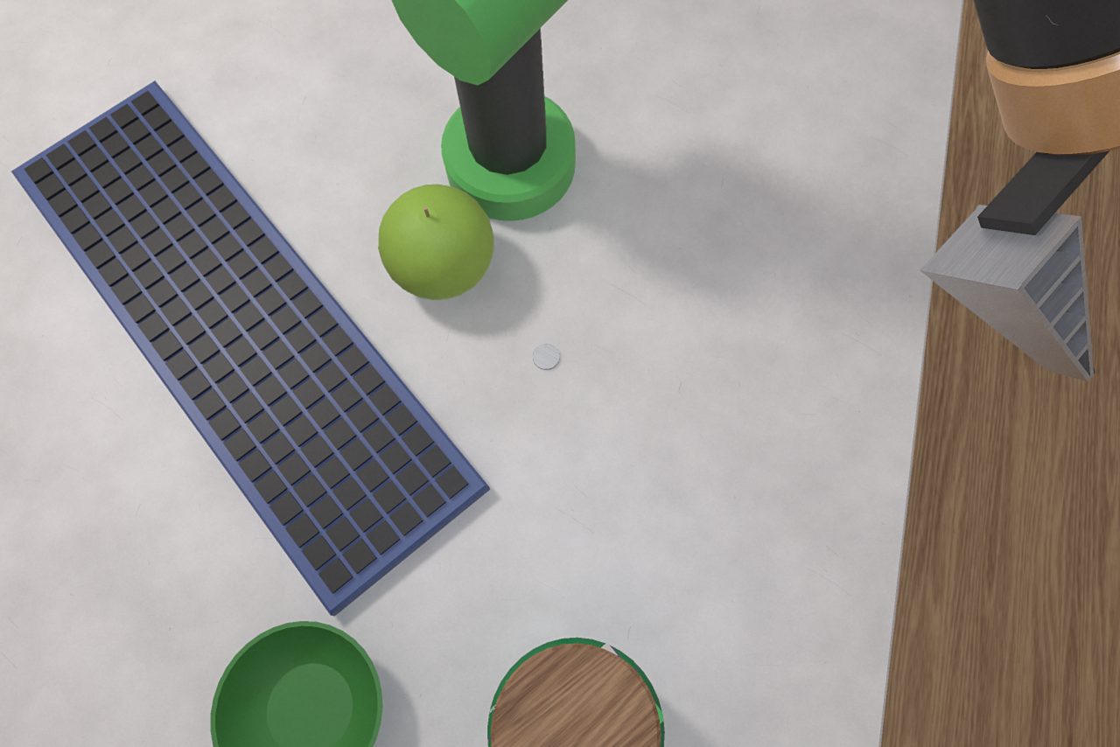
[INFO] the bowl at (x=298, y=691) or the spot at (x=199, y=159) farther away: The spot at (x=199, y=159).
[INFO] the bowl at (x=298, y=691) / the coin at (x=546, y=357) distance: 27 cm.
[INFO] the keyboard at (x=251, y=346) camera range: 61 cm.
[INFO] the spot at (x=526, y=61)–the keyboard at (x=251, y=346) distance: 27 cm.
